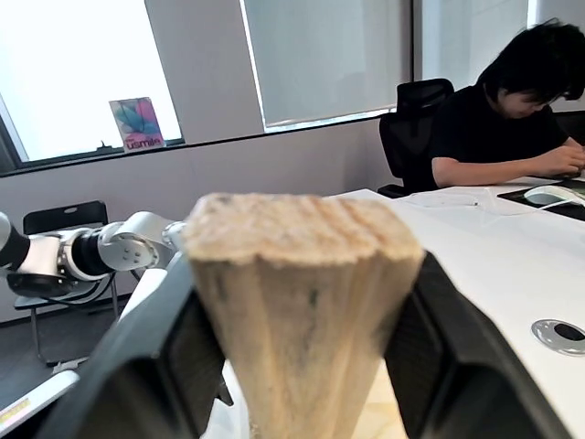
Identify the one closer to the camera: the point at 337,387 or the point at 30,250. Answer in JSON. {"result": "point at 337,387"}
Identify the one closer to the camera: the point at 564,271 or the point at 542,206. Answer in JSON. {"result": "point at 564,271"}
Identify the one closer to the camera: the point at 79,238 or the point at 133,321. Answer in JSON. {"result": "point at 133,321"}
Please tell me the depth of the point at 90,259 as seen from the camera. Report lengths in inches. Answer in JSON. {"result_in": 13.7}
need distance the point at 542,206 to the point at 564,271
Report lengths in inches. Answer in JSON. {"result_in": 13.0}
